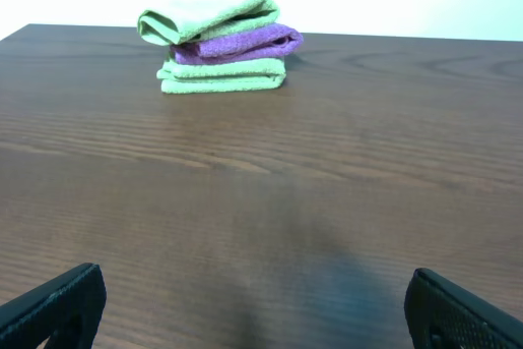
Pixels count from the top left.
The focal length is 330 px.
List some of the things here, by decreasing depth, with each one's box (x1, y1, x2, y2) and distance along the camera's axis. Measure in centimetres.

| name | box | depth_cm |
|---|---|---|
| green towel | [157, 57, 285, 94] | 42.7 |
| purple towel | [172, 23, 303, 65] | 40.8 |

